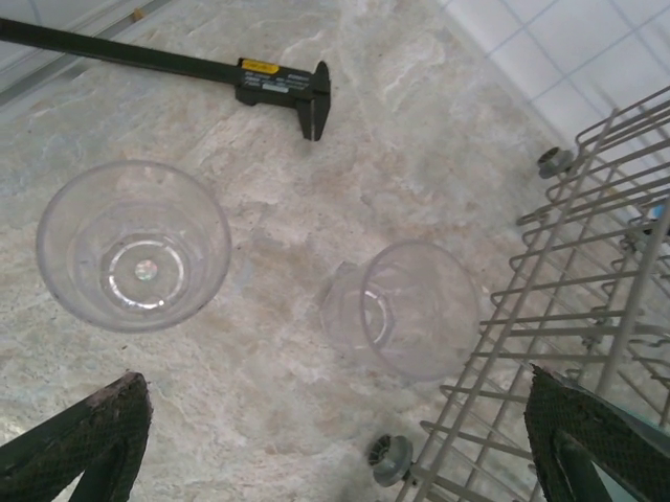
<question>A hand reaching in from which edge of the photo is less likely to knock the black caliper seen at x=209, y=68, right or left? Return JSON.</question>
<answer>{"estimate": "right"}</answer>
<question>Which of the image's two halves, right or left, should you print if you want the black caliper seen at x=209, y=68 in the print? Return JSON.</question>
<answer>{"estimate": "left"}</answer>
